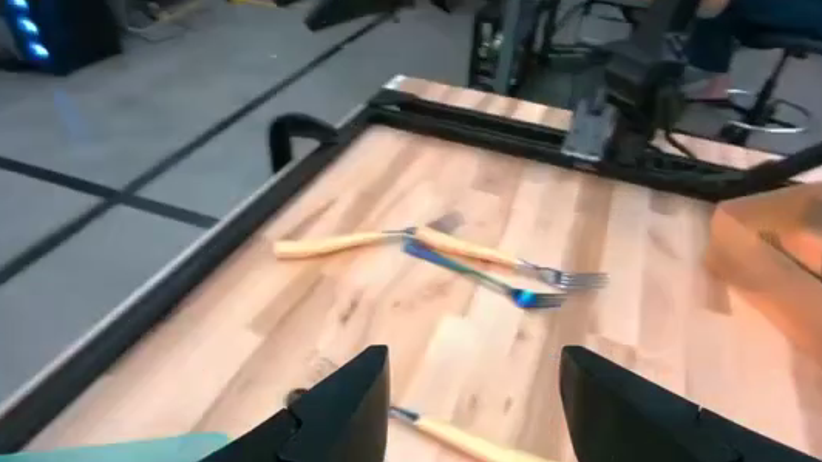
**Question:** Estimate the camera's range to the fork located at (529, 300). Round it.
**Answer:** roughly 48 cm

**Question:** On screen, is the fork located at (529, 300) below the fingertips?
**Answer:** no

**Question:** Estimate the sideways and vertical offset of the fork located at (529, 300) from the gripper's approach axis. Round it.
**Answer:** right by 8 cm, down by 13 cm

